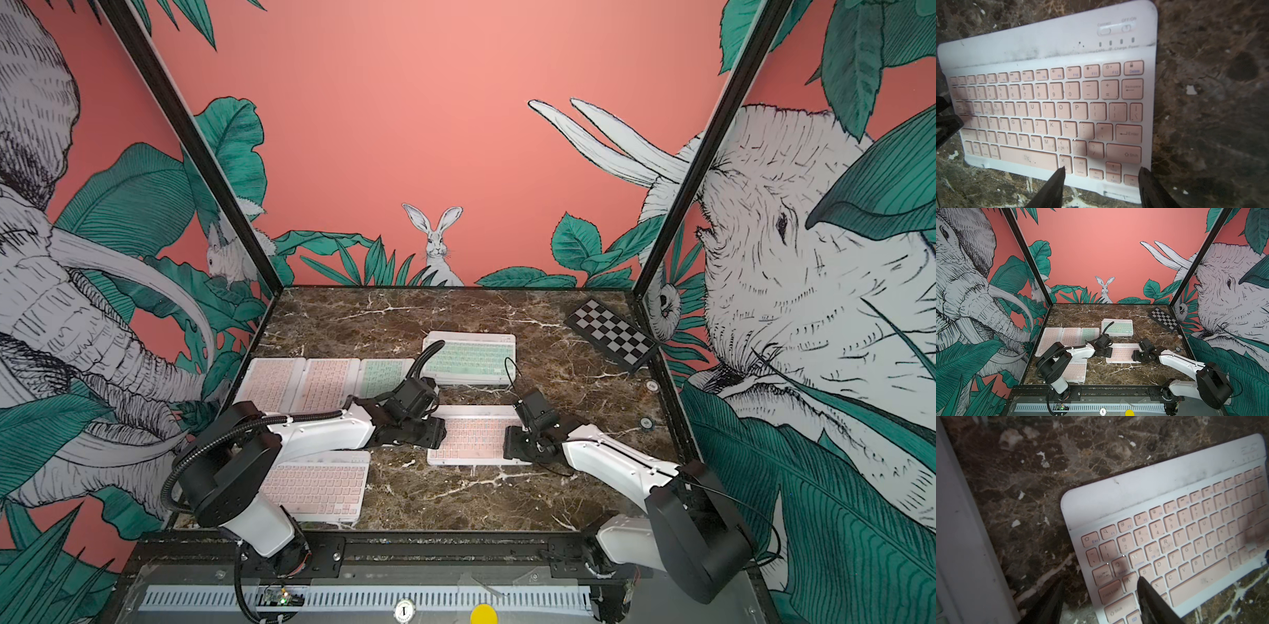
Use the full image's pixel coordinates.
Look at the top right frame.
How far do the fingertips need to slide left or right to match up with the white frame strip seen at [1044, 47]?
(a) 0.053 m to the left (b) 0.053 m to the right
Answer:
a
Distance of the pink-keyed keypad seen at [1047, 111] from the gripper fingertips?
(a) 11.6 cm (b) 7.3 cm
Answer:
b
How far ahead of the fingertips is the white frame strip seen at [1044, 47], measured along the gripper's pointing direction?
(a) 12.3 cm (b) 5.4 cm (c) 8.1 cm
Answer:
b
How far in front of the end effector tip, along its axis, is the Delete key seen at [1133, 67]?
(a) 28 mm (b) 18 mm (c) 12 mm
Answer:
a
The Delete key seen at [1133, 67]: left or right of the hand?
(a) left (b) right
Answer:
b
